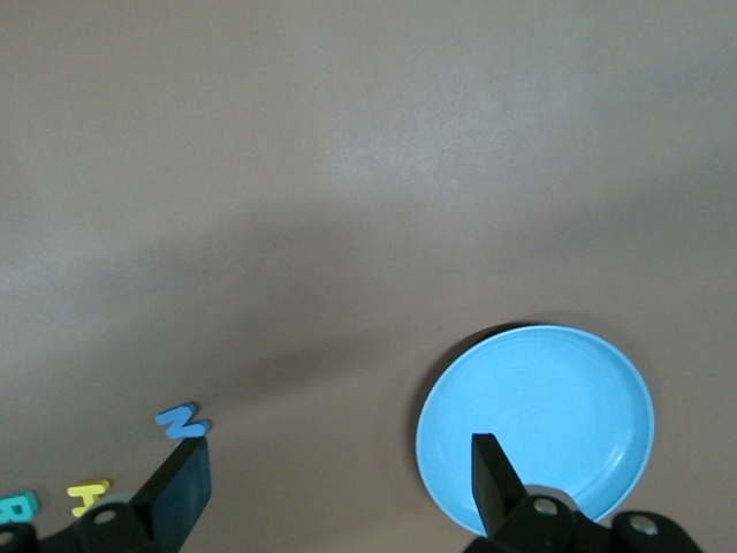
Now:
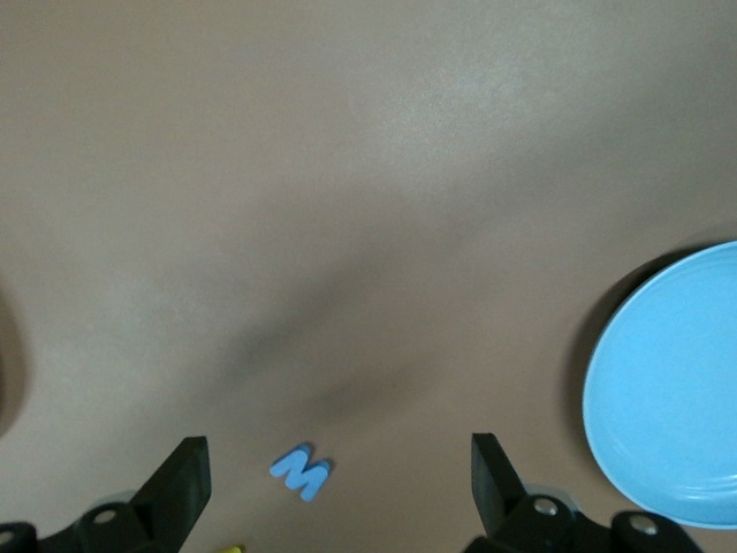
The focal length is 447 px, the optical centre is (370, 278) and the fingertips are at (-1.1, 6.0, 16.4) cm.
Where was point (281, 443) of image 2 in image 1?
[172, 398]
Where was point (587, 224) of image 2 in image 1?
[459, 284]
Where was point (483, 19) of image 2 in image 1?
[418, 111]
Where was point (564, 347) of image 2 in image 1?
[419, 375]
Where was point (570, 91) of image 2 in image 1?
[469, 183]
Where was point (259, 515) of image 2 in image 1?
[135, 455]
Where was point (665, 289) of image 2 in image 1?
[503, 348]
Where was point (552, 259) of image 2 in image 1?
[426, 304]
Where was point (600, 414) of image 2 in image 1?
[432, 435]
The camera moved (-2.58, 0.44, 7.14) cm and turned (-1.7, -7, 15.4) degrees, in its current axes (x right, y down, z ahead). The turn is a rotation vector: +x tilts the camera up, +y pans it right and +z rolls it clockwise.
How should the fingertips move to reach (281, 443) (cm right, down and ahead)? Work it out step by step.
Same point in image 1: (172, 398)
Lens distortion: small
Corrected for the turn = (172, 398) rotated by (1.7, 7, -15.4) degrees = (270, 418)
Parallax in y = 418 − 443 = -25 px
Pixels from centre = 418 − 278 = 140 px
Depth = (focal length × move down − pixels from centre × move ahead) / parallax = (447 × 0.44 − 140 × 7.14) / (-25) = (196.68 − 999.6) / (-25) = -802.92 / (-25) = 32.1 cm
Right of the camera = (x − centre x) × depth / focal length = (281 − 370) × 32.1 / 447 = -6.4 cm
Down from the camera = (y − centre y) × depth / focal length = (443 − 278) × 32.1 / 447 = 11.8 cm
From the fingertips = (right, down, depth) − fingertips = (-6.4, 11.8, 32.1) − (-1.1, 6.0, 16.4) = (-5.3, 5.8, 15.7) cm
Would the fingertips close on that exact spot? no
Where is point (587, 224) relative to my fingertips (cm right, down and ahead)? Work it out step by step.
Same point in image 1: (459, 284)
Lens distortion: small
Corrected for the turn = (459, 284) rotated by (1.7, 7, -15.4) degrees = (513, 239)
Parallax in x = 513 − 587 = -74 px
Pixels from centre = 513 − 370 = 143 px
Depth = (focal length × move right − pixels from centre × move ahead) / parallax = (447 × (-2.58) − 143 × 7.14) / (-74) = (-1153.26 − 1021.02) / (-74) = -2174.28 / (-74) = 29.4 cm
Right of the camera = (x − centre x) × depth / focal length = (587 − 370) × 29.4 / 447 = 14.3 cm
Down from the camera = (y − centre y) × depth / focal length = (224 − 278) × 29.4 / 447 = -3.6 cm
From the fingertips = (right, down, depth) − fingertips = (14.3, -3.6, 29.4) − (-1.1, 6.0, 16.4) = (15.4, -9.6, 13.0) cm
Would the fingertips close on that exact spot? no
